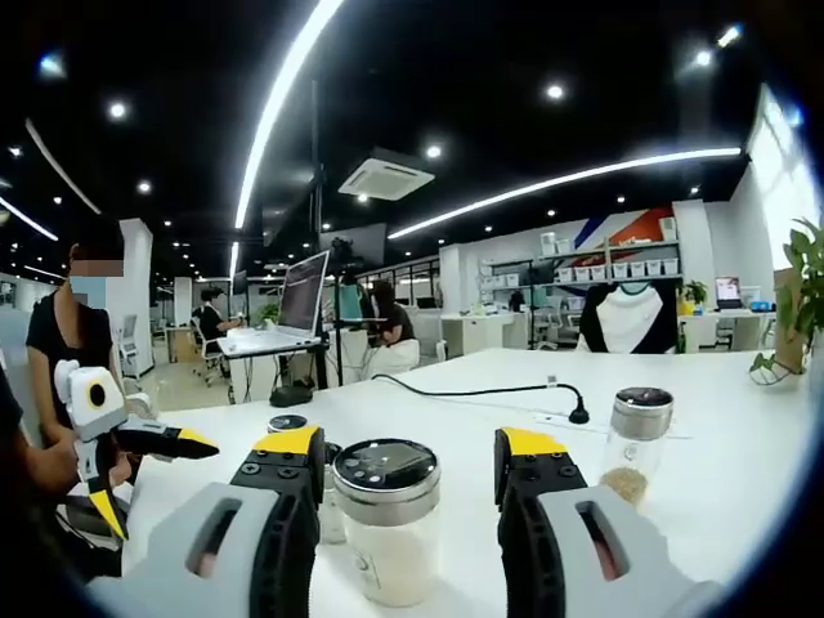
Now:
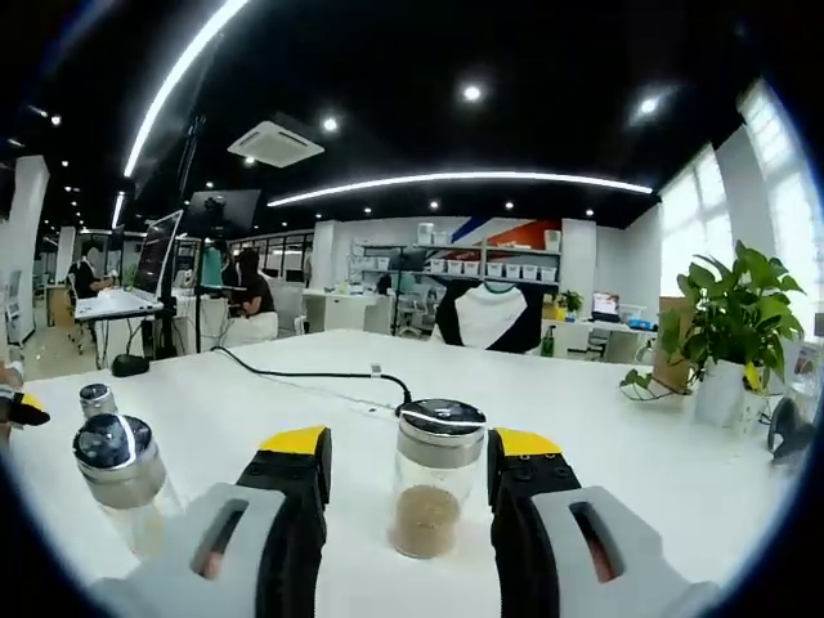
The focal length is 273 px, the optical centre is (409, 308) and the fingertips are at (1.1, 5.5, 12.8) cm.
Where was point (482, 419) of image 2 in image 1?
[669, 398]
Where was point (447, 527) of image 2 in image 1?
[637, 504]
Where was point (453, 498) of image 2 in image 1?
[640, 475]
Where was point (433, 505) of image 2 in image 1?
[626, 484]
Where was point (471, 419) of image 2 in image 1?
[662, 399]
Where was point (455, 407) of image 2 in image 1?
[650, 391]
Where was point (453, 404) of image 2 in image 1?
[648, 390]
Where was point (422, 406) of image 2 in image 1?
[629, 393]
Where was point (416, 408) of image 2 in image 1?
[626, 396]
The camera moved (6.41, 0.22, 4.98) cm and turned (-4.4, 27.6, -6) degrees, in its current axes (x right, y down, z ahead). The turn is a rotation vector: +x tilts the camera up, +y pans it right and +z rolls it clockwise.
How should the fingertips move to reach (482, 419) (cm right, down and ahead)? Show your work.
Same point in image 1: (669, 398)
Lens distortion: too large to triangulate
Estimated depth ≈ 15.3 cm
Right of the camera ≈ 4.4 cm
Down from the camera ≈ 6.8 cm
From the fingertips = (right, down, depth) - fingertips = (4.4, 6.8, 15.3) - (1.1, 5.5, 12.8) = (3.3, 1.3, 2.5) cm
Between the fingers? no
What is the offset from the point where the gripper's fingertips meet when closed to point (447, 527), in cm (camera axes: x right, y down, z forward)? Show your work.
Same point in image 1: (637, 504)
Lens distortion: too large to triangulate
Estimated depth ≈ 14.0 cm
Right of the camera ≈ 2.6 cm
Down from the camera ≈ 14.9 cm
From the fingertips = (right, down, depth) - fingertips = (2.6, 14.9, 14.0) - (1.1, 5.5, 12.8) = (1.5, 9.4, 1.2) cm
Between the fingers? no
